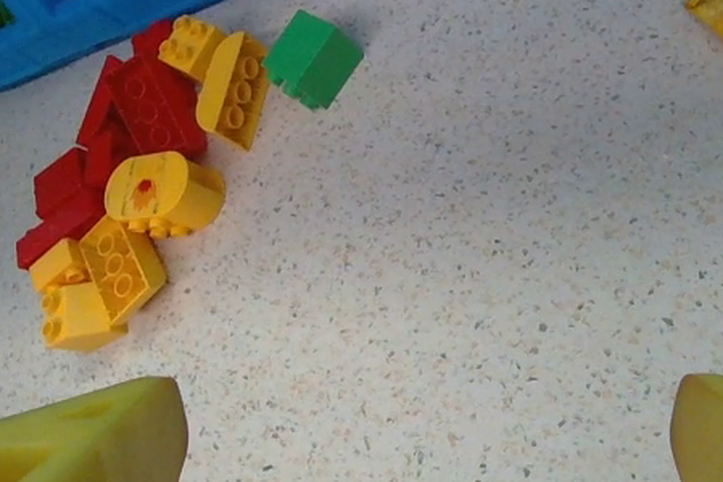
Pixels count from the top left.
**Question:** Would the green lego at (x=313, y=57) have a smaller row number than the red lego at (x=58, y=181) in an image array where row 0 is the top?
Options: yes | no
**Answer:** yes

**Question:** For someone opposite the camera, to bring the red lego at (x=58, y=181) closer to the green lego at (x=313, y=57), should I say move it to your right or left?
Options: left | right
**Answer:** left

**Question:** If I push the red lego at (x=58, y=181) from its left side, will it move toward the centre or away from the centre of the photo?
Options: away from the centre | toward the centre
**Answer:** toward the centre

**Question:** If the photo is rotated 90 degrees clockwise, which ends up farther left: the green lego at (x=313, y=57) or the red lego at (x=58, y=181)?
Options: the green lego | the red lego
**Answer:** the red lego

